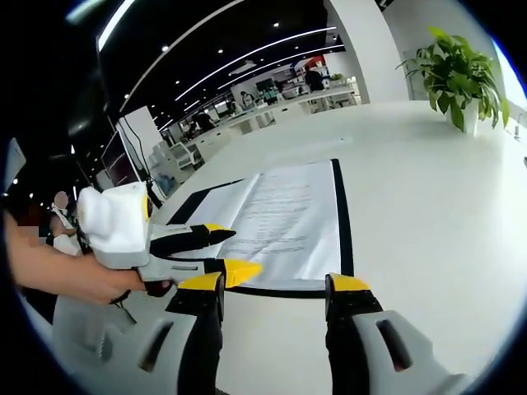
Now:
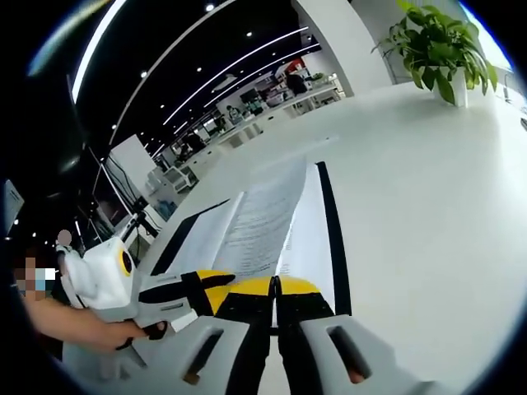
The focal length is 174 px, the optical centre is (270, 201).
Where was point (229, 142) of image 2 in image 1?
[239, 127]
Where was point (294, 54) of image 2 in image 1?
[316, 51]
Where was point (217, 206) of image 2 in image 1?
[230, 184]
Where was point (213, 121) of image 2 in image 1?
[225, 104]
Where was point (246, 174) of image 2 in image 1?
[260, 158]
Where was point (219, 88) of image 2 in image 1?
[236, 72]
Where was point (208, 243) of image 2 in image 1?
[222, 216]
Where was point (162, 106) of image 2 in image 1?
[177, 82]
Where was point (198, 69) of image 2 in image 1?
[220, 51]
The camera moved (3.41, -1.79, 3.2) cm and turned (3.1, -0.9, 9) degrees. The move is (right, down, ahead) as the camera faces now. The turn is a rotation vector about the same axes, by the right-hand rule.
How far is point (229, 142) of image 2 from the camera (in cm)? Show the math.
Same point in image 1: (239, 127)
Lens distortion: too large to triangulate
Depth by eye ≈ 287.9 cm
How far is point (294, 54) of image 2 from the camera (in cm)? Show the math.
Same point in image 1: (316, 51)
Lens distortion: too large to triangulate
Depth by eye ≈ 452.2 cm
